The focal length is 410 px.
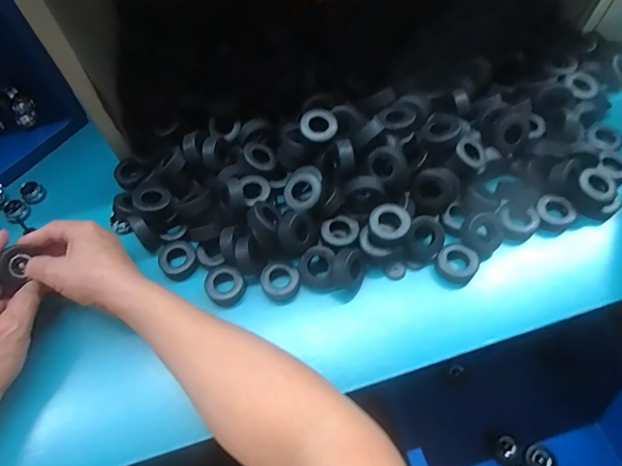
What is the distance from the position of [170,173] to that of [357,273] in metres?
0.209

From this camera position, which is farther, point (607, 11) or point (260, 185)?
point (607, 11)

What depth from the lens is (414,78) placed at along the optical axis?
472 mm

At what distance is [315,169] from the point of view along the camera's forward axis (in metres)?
0.411

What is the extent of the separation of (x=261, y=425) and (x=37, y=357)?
25.6 centimetres

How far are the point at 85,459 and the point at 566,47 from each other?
0.657 meters

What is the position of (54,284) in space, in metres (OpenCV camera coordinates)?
(-0.220, 0.044, 0.336)

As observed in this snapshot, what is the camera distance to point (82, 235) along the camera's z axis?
1.161ft

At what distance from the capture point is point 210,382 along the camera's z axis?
29.1 centimetres

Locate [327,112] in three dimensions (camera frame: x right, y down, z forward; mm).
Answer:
(15, -122, 417)

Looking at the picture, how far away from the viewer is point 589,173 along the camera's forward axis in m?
0.426

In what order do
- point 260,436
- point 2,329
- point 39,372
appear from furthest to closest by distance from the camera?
point 39,372, point 2,329, point 260,436

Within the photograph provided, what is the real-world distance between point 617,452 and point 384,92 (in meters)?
0.557

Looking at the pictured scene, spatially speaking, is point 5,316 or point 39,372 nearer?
point 5,316

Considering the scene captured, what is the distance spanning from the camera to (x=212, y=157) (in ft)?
1.333

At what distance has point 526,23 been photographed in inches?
20.00

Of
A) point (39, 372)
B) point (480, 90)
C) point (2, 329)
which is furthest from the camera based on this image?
point (480, 90)

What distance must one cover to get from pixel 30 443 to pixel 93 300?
5.60 inches

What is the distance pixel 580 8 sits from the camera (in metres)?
0.519

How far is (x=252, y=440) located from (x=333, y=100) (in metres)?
0.330

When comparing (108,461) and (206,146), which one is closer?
(108,461)

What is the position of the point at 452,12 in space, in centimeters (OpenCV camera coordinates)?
(16.4, -25.9, 49.3)

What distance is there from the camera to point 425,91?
0.470 m
